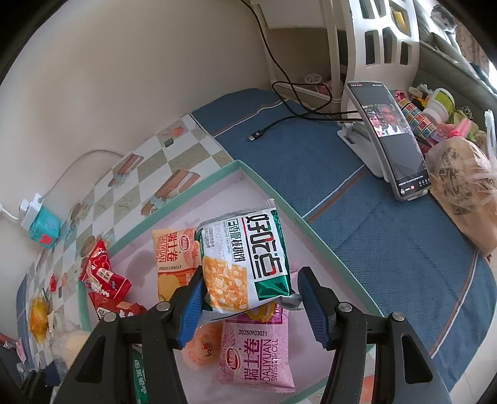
Is the green-and-white snack packet seen at <245, 249> over 0.1 meters across?
[A] No
[B] Yes
Answer: [A]
In this photo, which way must the stand seen at <361, 149> travel vertically to reach the pink roll packet seen at <258, 354>: up or down?
[A] down
[B] up
Answer: [A]
Relative to the pink roll packet seen at <258, 354>, is the stand seen at <361, 149> on the left or the right in the image?
[A] right
[B] left
Answer: [A]
